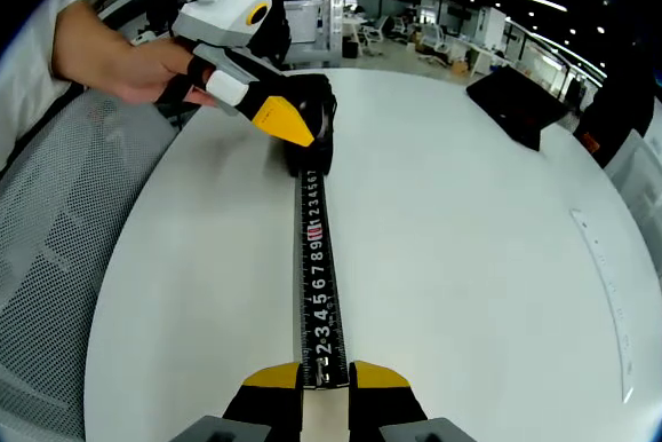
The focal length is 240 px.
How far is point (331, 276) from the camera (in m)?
0.138
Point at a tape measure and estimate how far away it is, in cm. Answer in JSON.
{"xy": [321, 333], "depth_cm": 11.8}
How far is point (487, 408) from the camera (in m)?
0.108
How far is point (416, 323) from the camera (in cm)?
14.6
